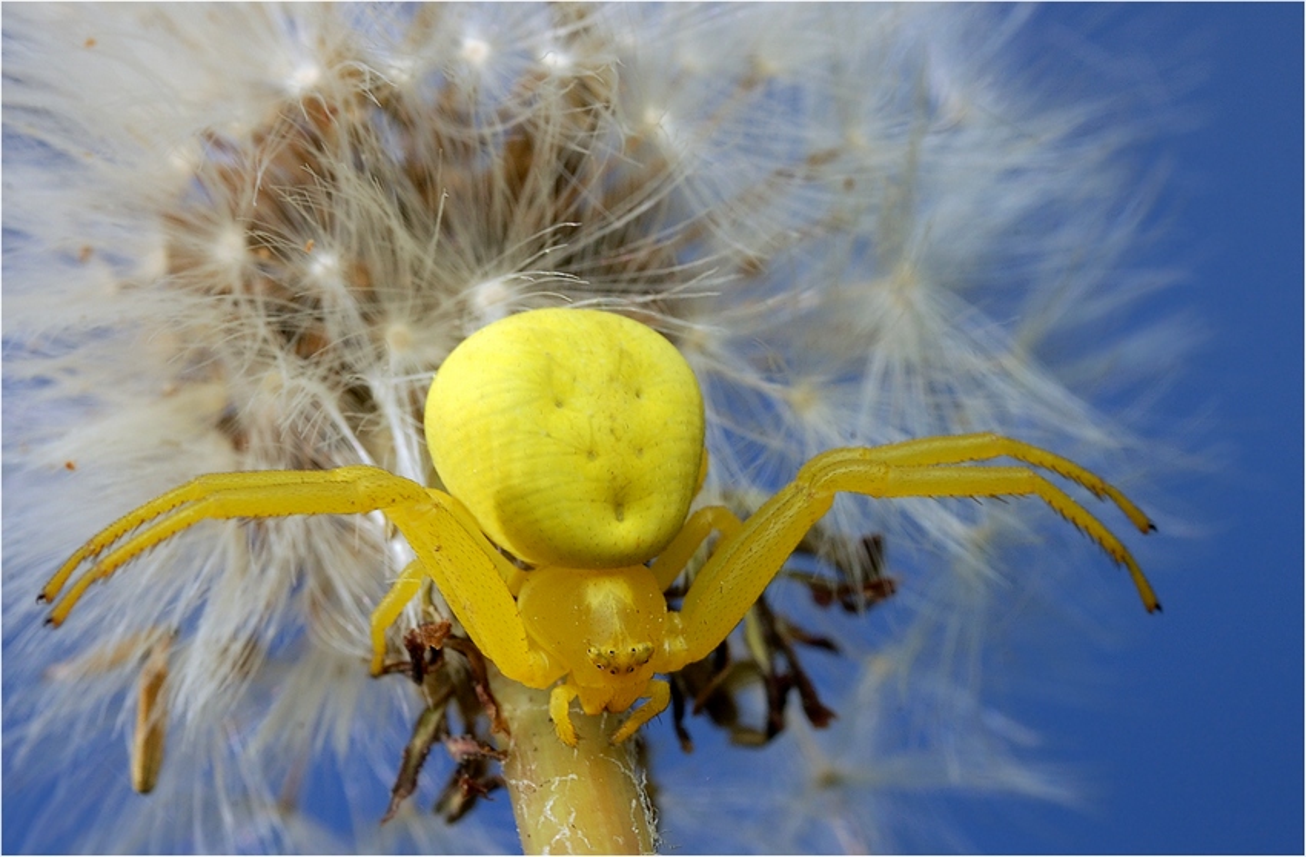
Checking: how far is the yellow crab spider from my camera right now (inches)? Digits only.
1.8

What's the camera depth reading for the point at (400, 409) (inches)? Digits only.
2.1

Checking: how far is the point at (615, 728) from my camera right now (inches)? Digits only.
2.0

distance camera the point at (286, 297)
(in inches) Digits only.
2.2

